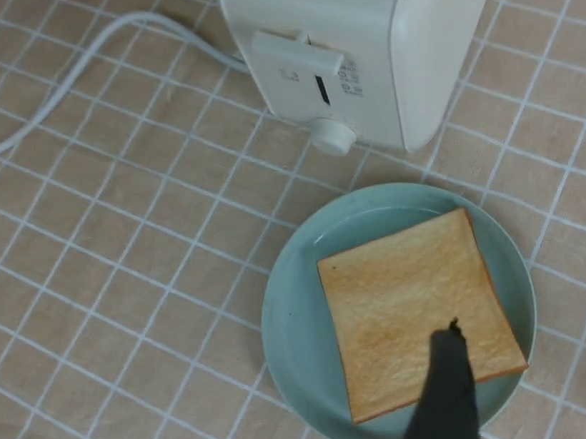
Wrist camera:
please estimate depth for the surface at 292,108
Give it in centimetres.
45.1 centimetres.

Which is closer: the surface at 301,416, the surface at 38,245?
The surface at 301,416 is closer to the camera.

Can you tell how far the surface at 536,407 is from the camera? Give it in centimetres.
The depth is 40.2 centimetres.

what depth is the surface at 564,3 at
Give it in centimetres.
The depth is 49.1 centimetres.

how far away is the surface at 495,202 from the camera in this shot
Give it in centimetres.
I'd estimate 45.1 centimetres.

